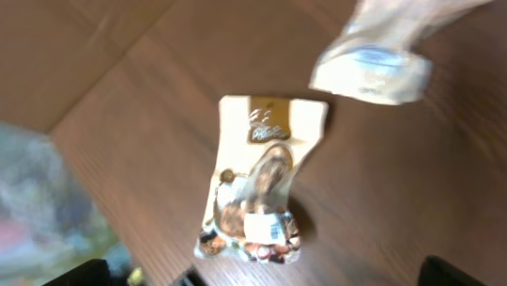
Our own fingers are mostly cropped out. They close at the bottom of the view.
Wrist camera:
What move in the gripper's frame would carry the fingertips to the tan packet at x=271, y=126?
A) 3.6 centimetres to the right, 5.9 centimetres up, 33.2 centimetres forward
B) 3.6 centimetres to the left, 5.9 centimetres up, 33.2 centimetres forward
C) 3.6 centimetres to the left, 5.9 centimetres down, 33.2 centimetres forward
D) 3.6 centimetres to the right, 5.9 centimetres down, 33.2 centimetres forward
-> D
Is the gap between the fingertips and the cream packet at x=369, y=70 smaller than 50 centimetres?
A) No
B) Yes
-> B
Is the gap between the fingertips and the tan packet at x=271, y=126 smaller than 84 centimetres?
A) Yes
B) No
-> A
